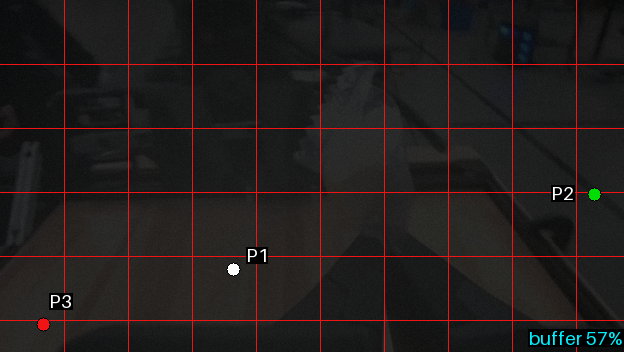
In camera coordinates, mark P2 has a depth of 2.3 metres.
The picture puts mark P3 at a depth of 0.5 metres.
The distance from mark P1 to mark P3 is 0.2 metres.
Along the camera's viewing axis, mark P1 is 0.6 metres out.
